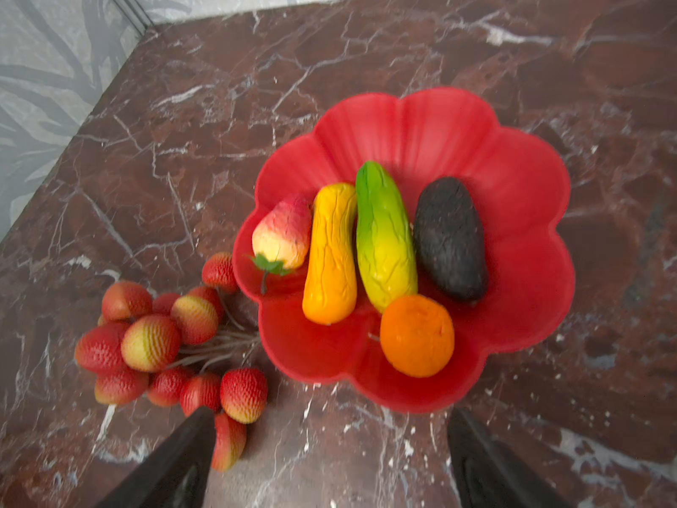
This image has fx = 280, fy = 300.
[request] In terms of distance from the camera, does the fruit bowl located at (x=438, y=123) exceed the point at (x=207, y=410)?
[reply] Yes.
[request] The point at (x=150, y=358) nearer to the lens than the point at (x=610, y=69)?
[reply] Yes.
[request] Let me know the depth of the point at (x=360, y=58). Reply in plain English.
[reply] About 37.7 cm.
[request] Say which is nearer to the lens: the point at (x=62, y=62) or the point at (x=81, y=209). Reply in plain English.
[reply] The point at (x=81, y=209) is nearer.
[request] Work out how far the point at (x=70, y=265) is from the camera's viewpoint. Reply in plain English.
[reply] 38.3 cm from the camera.
